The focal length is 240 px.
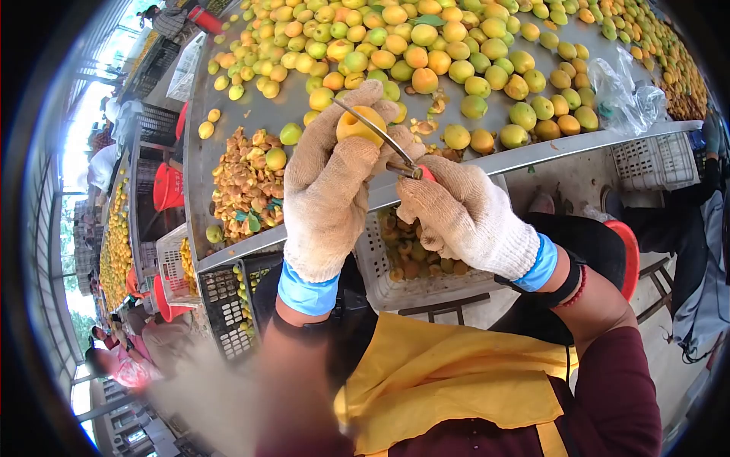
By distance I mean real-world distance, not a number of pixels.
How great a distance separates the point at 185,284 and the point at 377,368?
1436mm

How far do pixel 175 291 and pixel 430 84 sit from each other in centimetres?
166.6

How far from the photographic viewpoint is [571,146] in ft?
0.833

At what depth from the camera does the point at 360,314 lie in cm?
27.6

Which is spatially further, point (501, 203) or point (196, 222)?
point (196, 222)

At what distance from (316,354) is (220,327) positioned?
0.907 meters

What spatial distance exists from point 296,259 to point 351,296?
0.106 metres

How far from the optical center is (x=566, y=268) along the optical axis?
175 mm

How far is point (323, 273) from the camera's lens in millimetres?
203

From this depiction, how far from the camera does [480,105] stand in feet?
0.999

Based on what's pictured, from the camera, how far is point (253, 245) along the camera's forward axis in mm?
398

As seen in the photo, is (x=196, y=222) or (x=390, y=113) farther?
(x=196, y=222)

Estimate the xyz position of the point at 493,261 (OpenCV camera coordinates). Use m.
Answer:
(0.090, 0.024, 0.180)

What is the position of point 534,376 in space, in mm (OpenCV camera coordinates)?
(186, 179, 209)

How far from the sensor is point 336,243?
18.2cm

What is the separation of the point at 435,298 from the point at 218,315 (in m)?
0.935

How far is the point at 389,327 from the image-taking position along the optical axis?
0.374 meters

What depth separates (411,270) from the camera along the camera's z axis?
705 mm

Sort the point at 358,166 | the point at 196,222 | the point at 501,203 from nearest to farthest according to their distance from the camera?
the point at 358,166, the point at 501,203, the point at 196,222

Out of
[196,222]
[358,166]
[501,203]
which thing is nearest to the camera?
[358,166]

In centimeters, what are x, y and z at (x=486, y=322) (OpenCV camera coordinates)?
(36.7, 32.2, 75.5)

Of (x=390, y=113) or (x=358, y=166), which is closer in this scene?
(x=358, y=166)

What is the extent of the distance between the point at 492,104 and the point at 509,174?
0.405m
